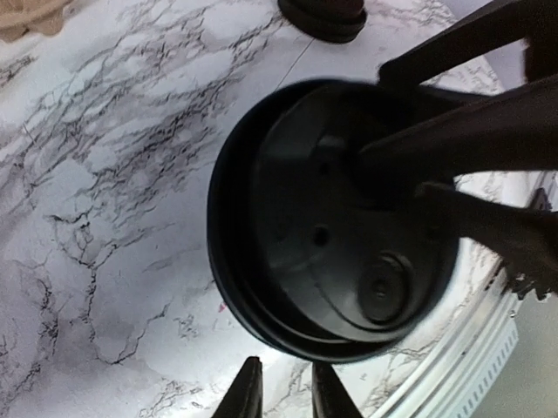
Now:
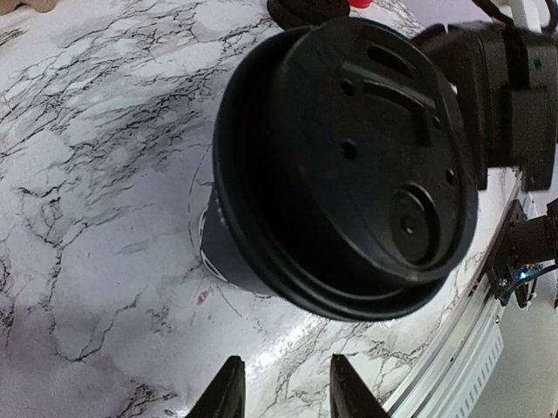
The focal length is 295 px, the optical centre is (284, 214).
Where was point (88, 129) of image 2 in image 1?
[108, 155]
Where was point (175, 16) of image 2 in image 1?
[183, 26]
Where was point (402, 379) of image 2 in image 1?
[409, 373]
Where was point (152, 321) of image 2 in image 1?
[179, 328]
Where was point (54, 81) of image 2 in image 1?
[70, 108]
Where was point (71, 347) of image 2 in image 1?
[109, 352]
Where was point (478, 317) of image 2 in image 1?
[493, 310]
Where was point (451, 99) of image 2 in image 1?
moved
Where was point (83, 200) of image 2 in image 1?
[110, 224]
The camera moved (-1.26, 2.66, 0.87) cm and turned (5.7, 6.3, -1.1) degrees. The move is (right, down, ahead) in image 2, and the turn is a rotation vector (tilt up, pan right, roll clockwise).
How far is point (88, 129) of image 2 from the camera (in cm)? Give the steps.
Match in image 1: (108, 155)
Lens distortion: too large to triangulate
Estimated depth ~ 14.6 cm
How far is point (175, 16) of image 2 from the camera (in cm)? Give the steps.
Match in image 1: (183, 26)
Lens distortion: too large to triangulate
Estimated depth ~ 19.3 cm
